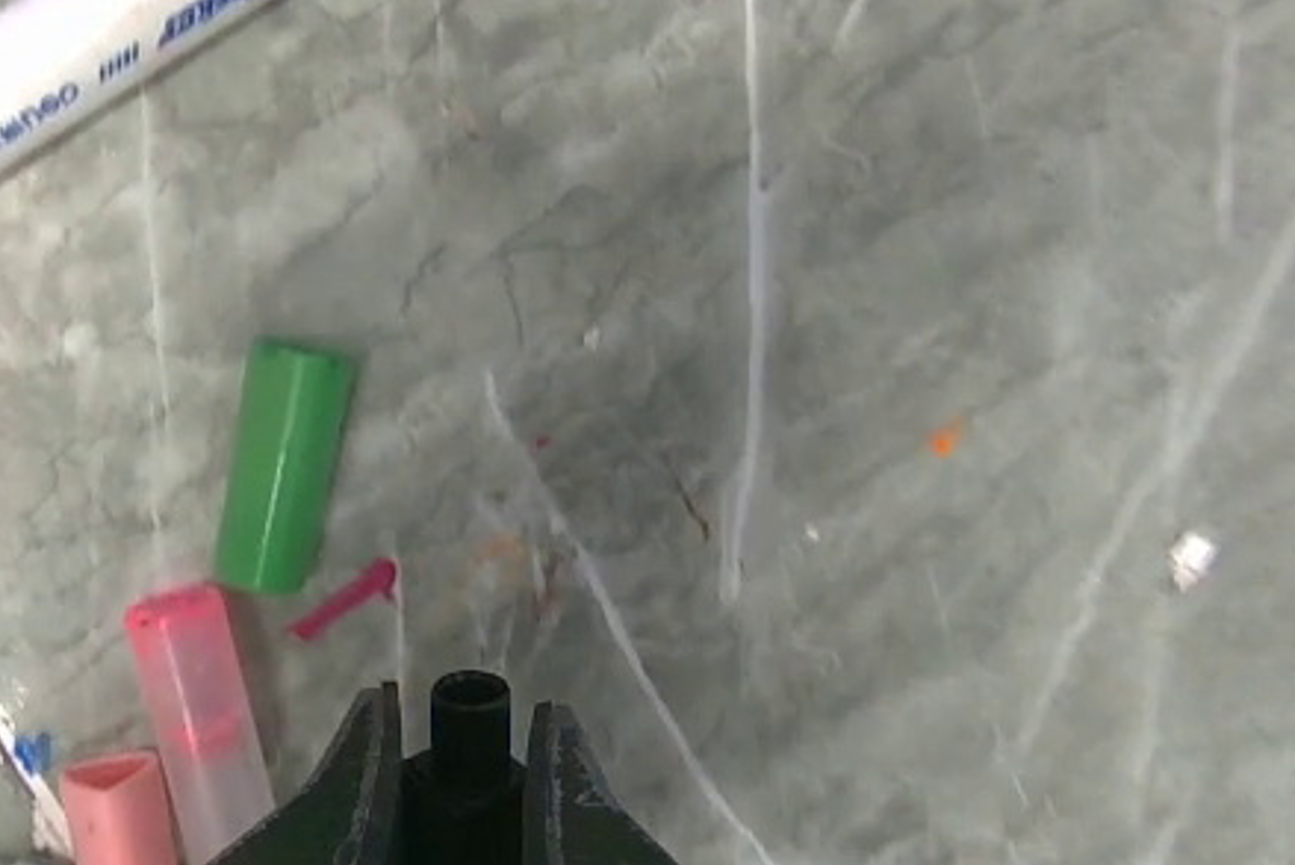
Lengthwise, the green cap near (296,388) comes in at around 31 mm.
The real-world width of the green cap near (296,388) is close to 12 mm.
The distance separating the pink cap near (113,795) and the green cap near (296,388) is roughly 56 mm.
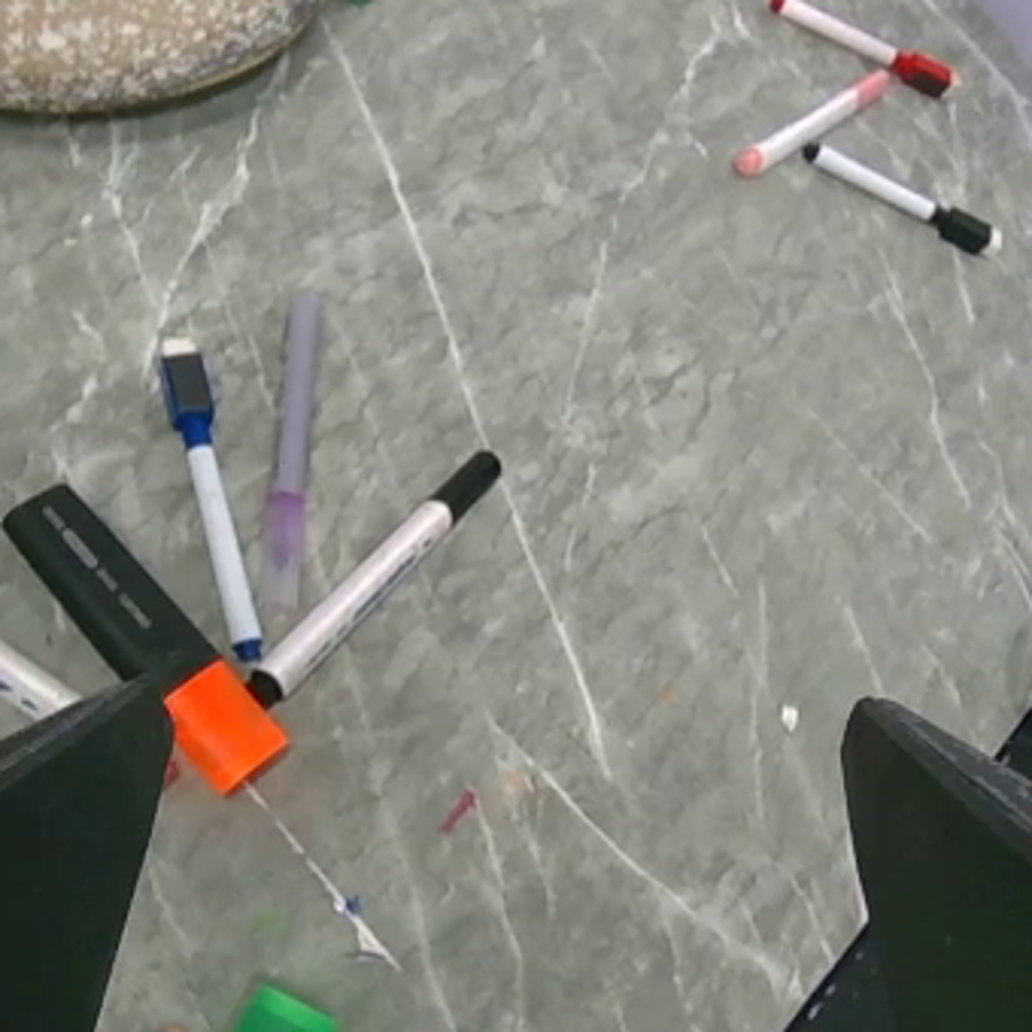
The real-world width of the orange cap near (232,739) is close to 33 mm.
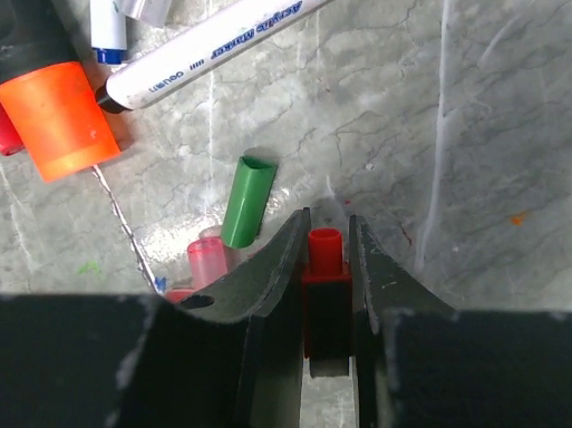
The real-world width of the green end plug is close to 12 mm.
